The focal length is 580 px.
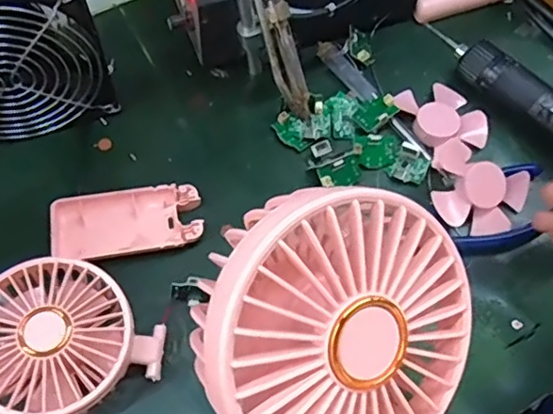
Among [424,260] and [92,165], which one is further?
[92,165]

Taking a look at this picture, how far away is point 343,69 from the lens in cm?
44.0

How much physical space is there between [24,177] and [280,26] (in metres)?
0.219

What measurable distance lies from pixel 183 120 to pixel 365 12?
0.168 meters

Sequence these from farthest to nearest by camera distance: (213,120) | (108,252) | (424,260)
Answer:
(213,120) → (108,252) → (424,260)

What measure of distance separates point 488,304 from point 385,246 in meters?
0.233

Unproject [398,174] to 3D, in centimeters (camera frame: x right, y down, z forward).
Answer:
(8.6, -2.3, 41.1)

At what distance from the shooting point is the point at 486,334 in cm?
36.6

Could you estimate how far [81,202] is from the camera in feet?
1.252

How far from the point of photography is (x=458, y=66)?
43.7 cm

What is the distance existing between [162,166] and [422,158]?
0.185 metres

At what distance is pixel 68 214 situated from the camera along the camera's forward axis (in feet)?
1.245

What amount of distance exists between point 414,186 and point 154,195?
0.593 feet

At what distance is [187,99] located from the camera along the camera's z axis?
1.419 ft

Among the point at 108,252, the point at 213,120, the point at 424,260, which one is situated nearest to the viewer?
the point at 424,260

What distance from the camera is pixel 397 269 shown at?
0.175m

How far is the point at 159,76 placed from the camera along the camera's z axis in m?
0.438

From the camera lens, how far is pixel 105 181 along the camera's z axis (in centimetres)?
40.7

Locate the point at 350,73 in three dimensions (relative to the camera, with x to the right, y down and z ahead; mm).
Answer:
(56, -101, 437)

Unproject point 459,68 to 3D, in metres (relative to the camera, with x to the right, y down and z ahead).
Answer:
(0.138, -0.105, 0.436)

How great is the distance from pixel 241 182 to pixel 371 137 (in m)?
0.097

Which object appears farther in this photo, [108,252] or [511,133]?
[511,133]
